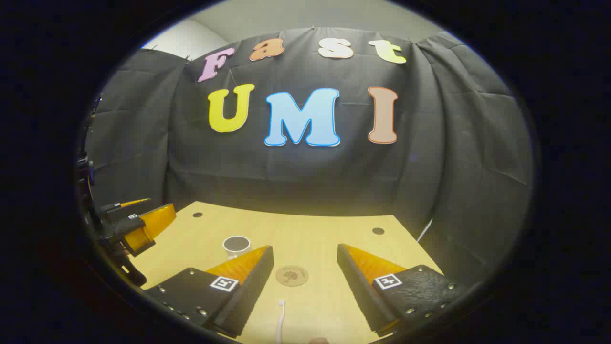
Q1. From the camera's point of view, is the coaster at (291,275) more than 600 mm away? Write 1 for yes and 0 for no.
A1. 0

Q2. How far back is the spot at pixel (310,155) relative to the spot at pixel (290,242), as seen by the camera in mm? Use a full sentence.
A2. Along the viewing axis, the spot at pixel (310,155) lies beyond the spot at pixel (290,242) by 182 mm.

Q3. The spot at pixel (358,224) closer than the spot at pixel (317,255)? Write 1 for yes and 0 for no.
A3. 0

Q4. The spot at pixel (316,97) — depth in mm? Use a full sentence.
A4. The distance between the lens and the spot at pixel (316,97) is 645 mm.

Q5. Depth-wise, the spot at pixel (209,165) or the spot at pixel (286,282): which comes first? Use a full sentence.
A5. Of the spot at pixel (209,165) and the spot at pixel (286,282), nearest the camera position is the spot at pixel (286,282).

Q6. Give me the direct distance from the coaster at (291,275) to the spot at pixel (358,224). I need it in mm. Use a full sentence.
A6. From the coaster at (291,275) to the spot at pixel (358,224) it is 419 mm.

